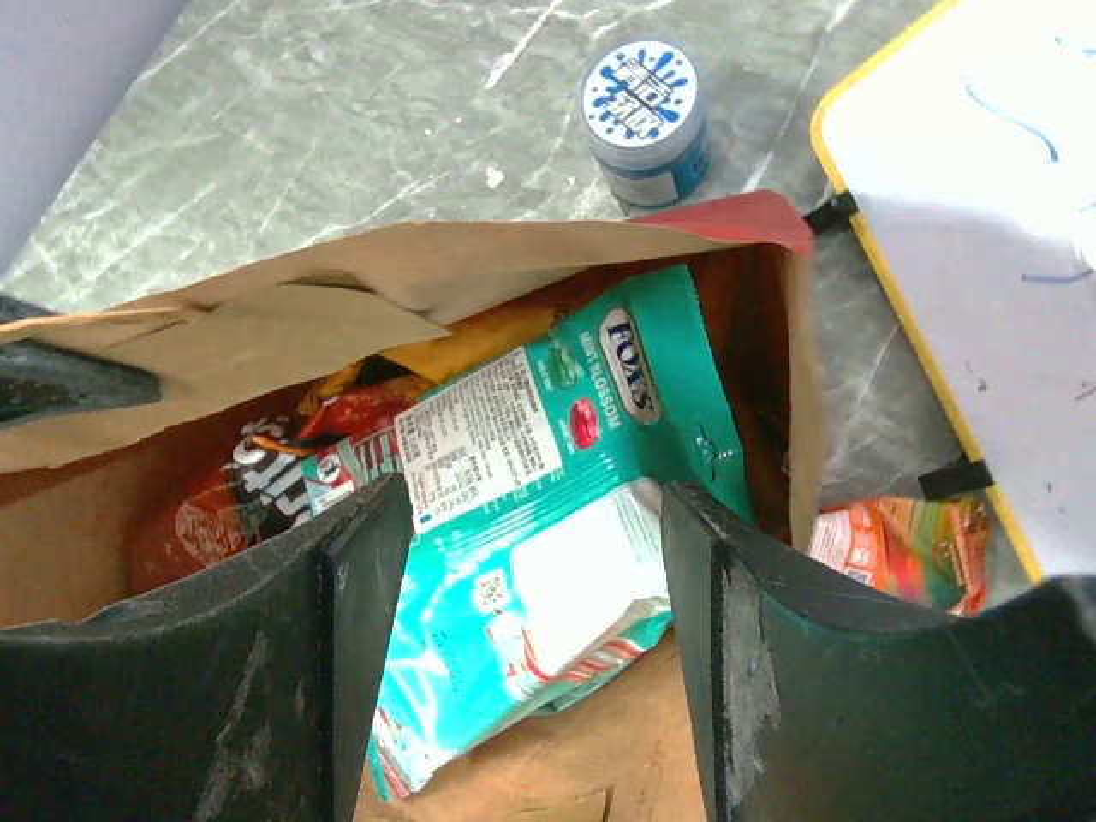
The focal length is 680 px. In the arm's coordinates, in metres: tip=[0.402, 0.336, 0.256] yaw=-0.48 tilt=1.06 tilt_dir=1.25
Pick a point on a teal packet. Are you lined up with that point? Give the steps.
Teal packet: pixel (548, 495)
Going straight down, the gripper lands at: (611, 491)
Gap right in the picture ≈ -0.023 m
Gap up in the picture ≈ -0.002 m
Picture right, in the arm's axes = (cos(yaw), sin(yaw)) = (cos(-0.48), sin(-0.48)) = (0.887, -0.462)
Picture up, in the arm's axes = (-sin(yaw), cos(yaw)) = (0.462, 0.887)
Move = gap right × picture right + gap up × picture up = -0.023 × (0.887, -0.462) + (-0.002) × (0.462, 0.887) = (-0.021, 0.009) m
Goal = tip + move = (0.402, 0.336) + (-0.021, 0.009) = (0.381, 0.345) m
Distance to move = √((-0.021)² + 0.009²) = 0.023 m
Lined up (within 0.02 m)? 0.023 ≥ 0.02, so no
